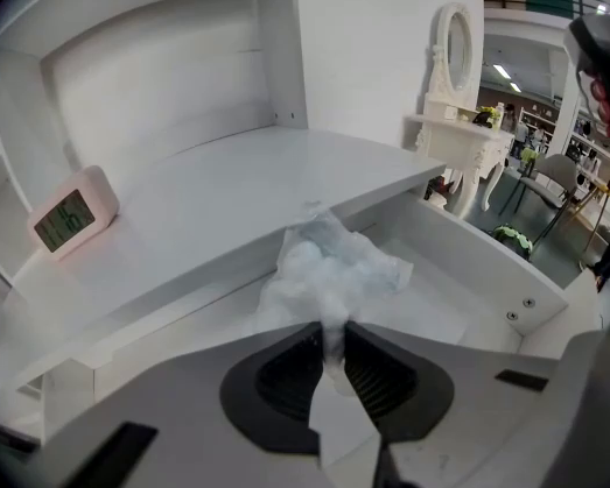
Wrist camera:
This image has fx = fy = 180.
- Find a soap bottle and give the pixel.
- no soap bottle in view
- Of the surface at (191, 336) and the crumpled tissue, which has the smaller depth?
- the crumpled tissue
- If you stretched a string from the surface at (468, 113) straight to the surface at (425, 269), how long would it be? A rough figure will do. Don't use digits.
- one hundred forty-four centimetres
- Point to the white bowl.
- no white bowl visible
